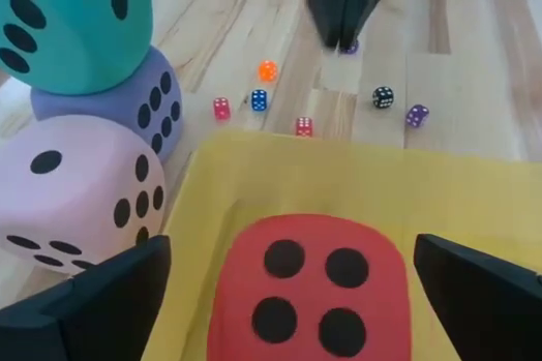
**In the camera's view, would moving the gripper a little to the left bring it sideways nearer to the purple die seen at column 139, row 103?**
Yes

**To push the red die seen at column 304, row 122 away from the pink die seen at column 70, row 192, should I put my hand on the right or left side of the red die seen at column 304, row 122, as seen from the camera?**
Left

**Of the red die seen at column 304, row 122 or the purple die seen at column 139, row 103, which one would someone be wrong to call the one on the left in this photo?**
The red die

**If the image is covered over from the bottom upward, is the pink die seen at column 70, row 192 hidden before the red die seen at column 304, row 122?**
Yes

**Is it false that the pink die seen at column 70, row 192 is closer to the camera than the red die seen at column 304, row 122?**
No

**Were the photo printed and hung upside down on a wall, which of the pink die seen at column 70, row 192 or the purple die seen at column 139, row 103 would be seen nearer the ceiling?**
The pink die

